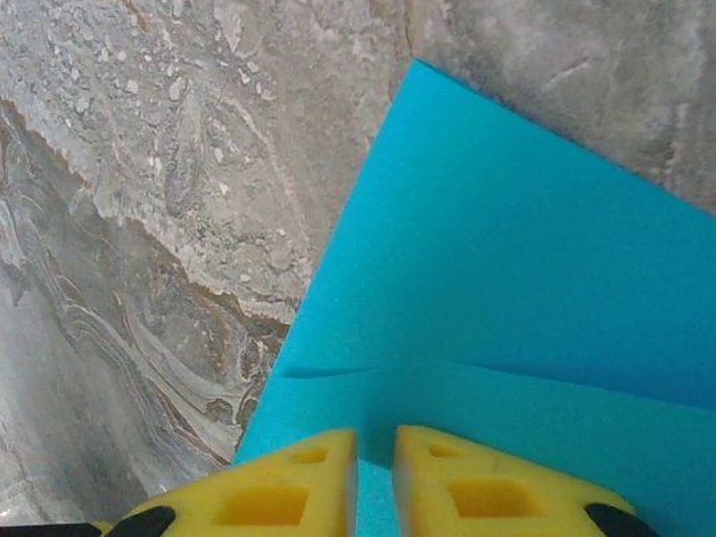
Which would the camera see as farther away: the spot at pixel (265, 426) or the paper at (547, 295)?
The spot at pixel (265, 426) is deeper.
Tell me the distance between the camera and the spot at pixel (387, 366). I need it in mm.
Maybe 90 millimetres.
Which has the larger depth value, the spot at pixel (569, 302) or the spot at pixel (201, 250)?
The spot at pixel (201, 250) is the more distant one.
Find the distance between the spot at pixel (456, 318) and the camera. I need it in mm.
Somewhere near 81 millimetres.
What depth does the camera see the spot at pixel (16, 51) at (mm)?
The depth is 146 millimetres.
How far from the camera would you say the spot at pixel (538, 483) is (mm)?
About 69 millimetres.
